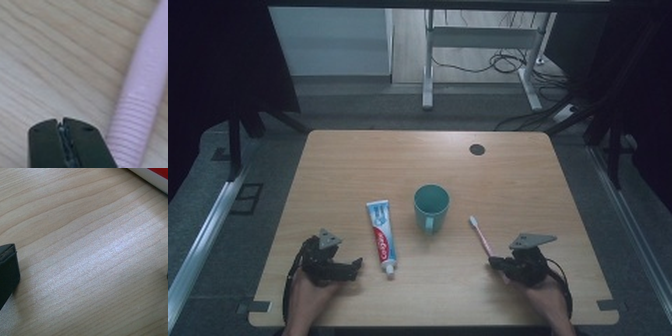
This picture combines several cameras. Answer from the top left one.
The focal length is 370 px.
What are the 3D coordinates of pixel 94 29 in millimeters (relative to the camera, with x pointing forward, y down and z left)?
(150, -21, -3)

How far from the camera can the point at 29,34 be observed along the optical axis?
0.150 meters

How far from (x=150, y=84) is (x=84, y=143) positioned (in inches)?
2.00

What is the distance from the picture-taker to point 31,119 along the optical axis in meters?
0.129

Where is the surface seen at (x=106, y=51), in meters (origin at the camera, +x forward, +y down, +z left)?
(0.144, -0.012, -0.008)

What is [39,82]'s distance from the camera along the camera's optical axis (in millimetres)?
137

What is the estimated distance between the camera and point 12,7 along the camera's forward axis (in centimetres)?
15.8

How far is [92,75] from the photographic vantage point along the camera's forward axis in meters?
0.138

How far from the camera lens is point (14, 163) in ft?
0.392

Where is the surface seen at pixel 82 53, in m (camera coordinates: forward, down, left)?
(0.144, -0.011, 0.001)

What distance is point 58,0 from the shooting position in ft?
0.521

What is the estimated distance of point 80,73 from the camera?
0.139m

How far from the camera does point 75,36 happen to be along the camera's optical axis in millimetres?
148
